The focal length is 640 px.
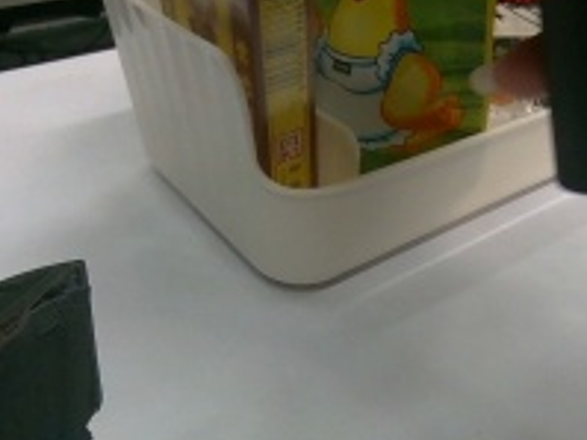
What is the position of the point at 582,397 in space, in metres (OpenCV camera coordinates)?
(0.097, 0.059, 0.204)

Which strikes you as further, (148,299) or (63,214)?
(63,214)

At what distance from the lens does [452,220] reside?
10.56 inches

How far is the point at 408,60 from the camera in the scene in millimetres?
233

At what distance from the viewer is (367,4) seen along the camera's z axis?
0.230 meters

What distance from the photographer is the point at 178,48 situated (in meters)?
0.217

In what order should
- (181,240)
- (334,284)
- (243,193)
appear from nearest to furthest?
(243,193) → (334,284) → (181,240)

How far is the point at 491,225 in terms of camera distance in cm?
28.1

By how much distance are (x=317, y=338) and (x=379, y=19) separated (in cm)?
11.5

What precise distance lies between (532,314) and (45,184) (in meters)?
0.221

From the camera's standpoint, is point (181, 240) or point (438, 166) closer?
point (438, 166)

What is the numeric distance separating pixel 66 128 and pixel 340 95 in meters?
0.168

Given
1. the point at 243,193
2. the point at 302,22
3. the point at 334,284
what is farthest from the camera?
the point at 334,284

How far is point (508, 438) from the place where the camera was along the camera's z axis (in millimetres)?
192

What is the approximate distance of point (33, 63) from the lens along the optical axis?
1932 mm

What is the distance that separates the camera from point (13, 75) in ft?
1.298

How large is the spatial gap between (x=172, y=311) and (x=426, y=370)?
9.5cm

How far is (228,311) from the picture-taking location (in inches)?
9.37

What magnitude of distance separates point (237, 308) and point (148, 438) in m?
0.061

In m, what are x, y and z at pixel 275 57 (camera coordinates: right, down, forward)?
(-0.005, -0.050, 0.206)

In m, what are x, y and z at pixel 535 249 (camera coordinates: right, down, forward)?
(0.104, 0.013, 0.268)

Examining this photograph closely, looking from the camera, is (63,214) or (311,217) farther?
(63,214)

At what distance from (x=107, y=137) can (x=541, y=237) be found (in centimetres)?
21.9
